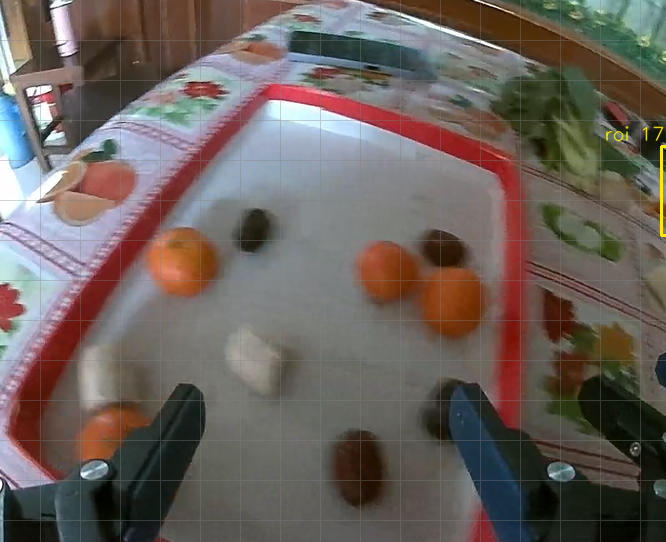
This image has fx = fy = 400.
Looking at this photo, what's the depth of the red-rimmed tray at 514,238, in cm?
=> 22.8 cm
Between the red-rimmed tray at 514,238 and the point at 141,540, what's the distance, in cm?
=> 23.7 cm
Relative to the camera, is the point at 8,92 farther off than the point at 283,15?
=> yes
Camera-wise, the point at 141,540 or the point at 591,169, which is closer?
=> the point at 141,540
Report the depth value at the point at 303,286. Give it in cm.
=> 21.2 cm
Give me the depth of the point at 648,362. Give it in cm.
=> 21.4 cm
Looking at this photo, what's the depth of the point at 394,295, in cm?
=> 20.0 cm
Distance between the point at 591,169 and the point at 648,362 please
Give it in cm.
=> 17.6 cm
